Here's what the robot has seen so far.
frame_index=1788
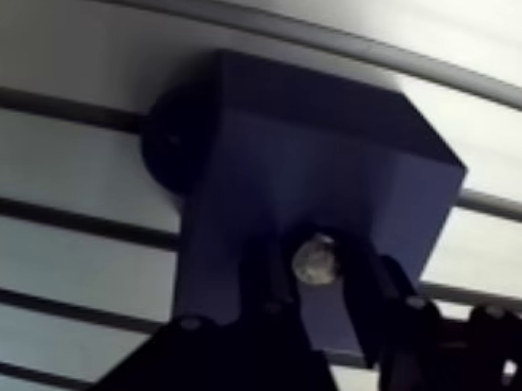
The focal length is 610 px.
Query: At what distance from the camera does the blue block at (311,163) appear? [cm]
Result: approximately 17.0 cm
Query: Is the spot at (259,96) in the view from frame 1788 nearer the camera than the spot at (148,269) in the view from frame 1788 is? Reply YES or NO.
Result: YES
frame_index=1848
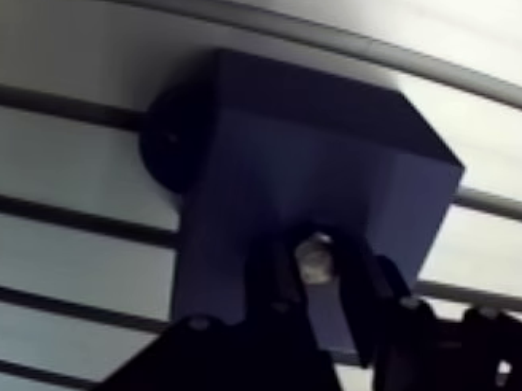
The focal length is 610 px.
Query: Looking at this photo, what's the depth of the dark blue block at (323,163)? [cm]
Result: approximately 17.0 cm
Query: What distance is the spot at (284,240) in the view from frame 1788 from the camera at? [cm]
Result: approximately 18.0 cm
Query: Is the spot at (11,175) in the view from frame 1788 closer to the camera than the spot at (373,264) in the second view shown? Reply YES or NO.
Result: NO
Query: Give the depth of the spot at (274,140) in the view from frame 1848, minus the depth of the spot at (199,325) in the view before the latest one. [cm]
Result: 3.8 cm
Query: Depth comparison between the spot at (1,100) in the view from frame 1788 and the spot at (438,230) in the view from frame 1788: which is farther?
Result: the spot at (1,100) in the view from frame 1788
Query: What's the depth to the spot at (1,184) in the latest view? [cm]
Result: approximately 24.3 cm
